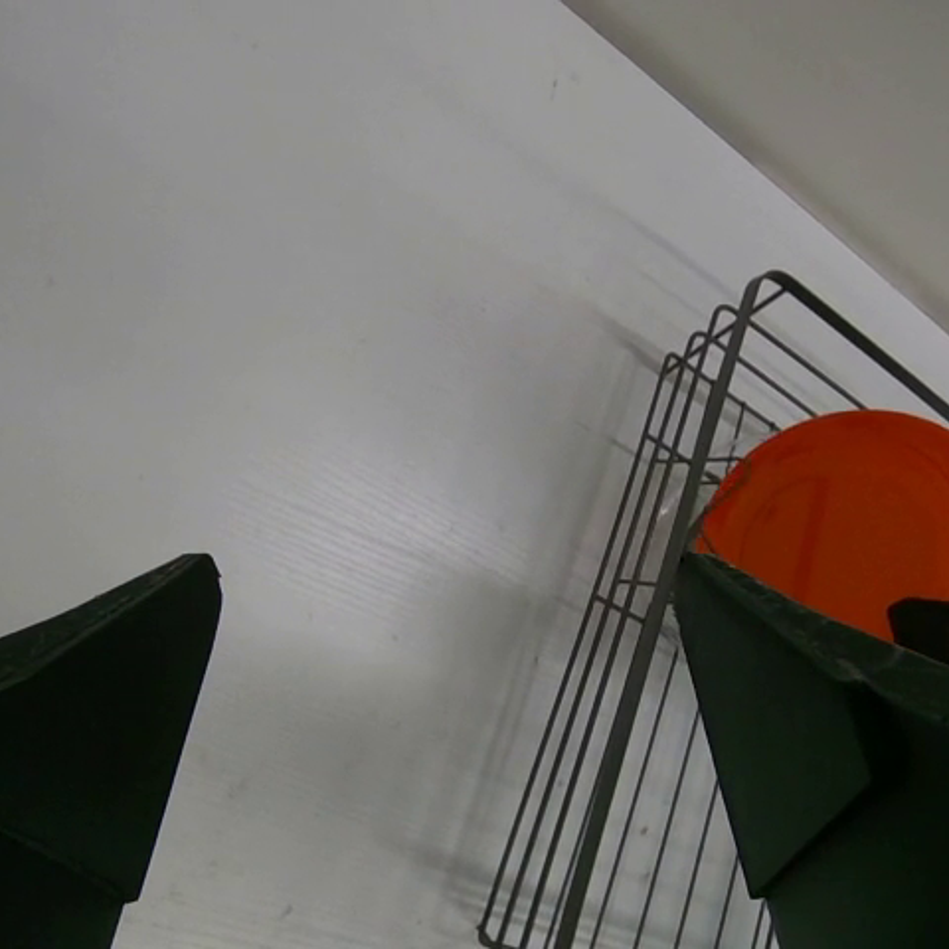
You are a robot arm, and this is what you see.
How big is the gap between the gripper tips and the rack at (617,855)? (in cm) No need to be exact. Number only.
Answer:
39
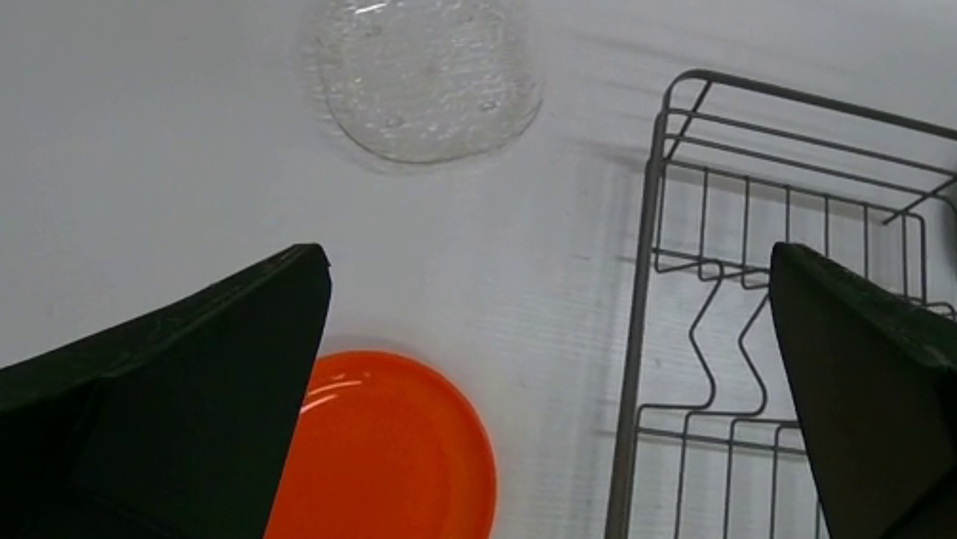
How big is the gap between the gripper tips and the orange plate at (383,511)? (in cm) No need to be exact. Number only.
Answer:
32
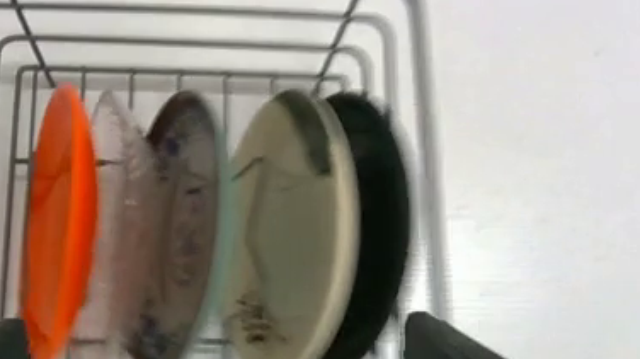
How big is the gap between the gripper tips and the black plate at (380,169)? (in cm) No need to be exact. Number only.
Answer:
19
